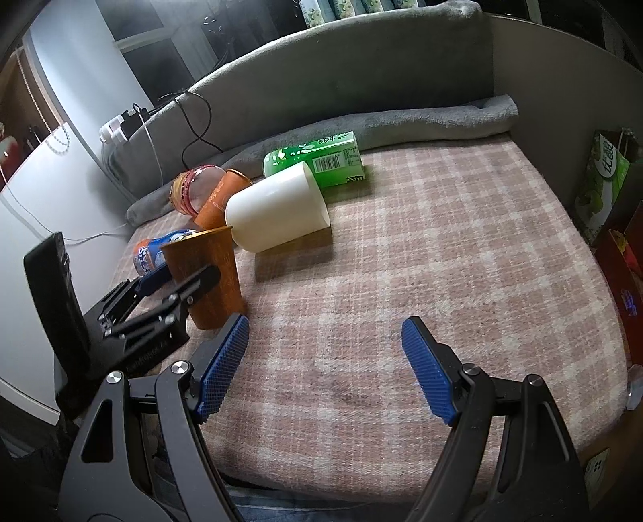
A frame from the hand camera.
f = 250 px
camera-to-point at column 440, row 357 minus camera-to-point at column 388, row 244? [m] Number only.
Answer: -0.15
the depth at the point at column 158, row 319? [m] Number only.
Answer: 0.13
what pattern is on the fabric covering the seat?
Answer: pink and white plaid
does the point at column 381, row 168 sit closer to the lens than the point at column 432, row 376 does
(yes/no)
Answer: No.
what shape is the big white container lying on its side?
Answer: cylindrical, slightly tapered
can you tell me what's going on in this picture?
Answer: black gripper jaws with blue pads reach over a plaid-covered cushioned seat where cups, a green box and a few other containers are grouped near the backrest.
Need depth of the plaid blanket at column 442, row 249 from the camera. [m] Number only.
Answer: 0.20
